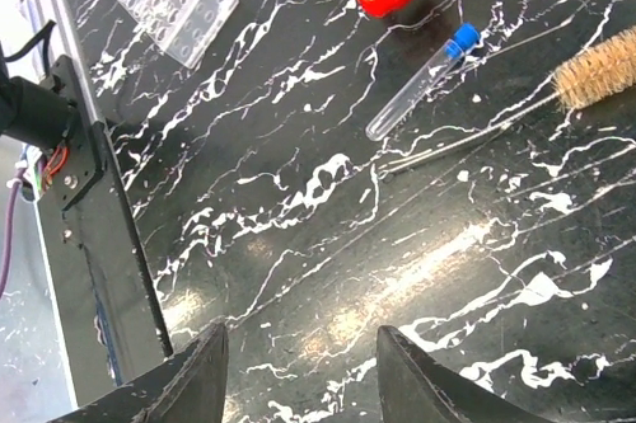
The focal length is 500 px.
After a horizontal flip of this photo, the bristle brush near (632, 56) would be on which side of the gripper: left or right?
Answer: left
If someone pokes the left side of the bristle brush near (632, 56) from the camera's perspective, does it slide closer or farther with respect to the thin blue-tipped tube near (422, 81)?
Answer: farther
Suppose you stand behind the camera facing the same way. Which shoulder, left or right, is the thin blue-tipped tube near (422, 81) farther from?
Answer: left
